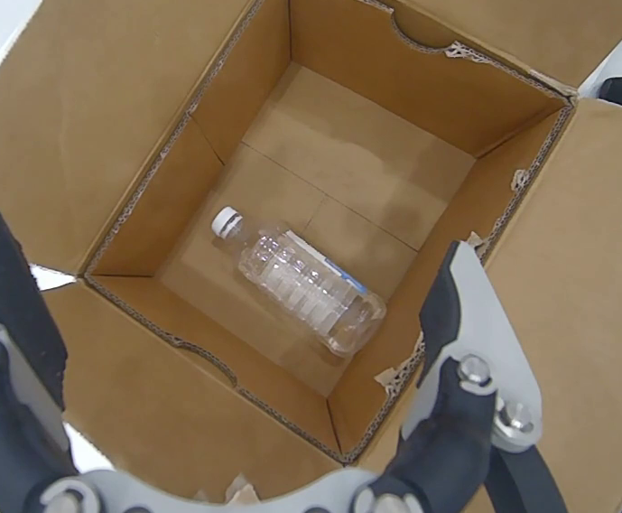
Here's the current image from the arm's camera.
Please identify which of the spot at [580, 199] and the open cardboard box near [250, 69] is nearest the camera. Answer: the spot at [580, 199]
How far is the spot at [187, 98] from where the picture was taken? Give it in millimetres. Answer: 305 mm
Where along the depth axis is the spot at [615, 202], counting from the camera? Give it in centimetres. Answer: 28.5 cm
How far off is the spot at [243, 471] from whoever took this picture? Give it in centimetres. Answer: 22.4 cm
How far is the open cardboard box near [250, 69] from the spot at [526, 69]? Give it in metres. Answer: 0.213 m
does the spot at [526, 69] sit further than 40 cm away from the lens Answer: no
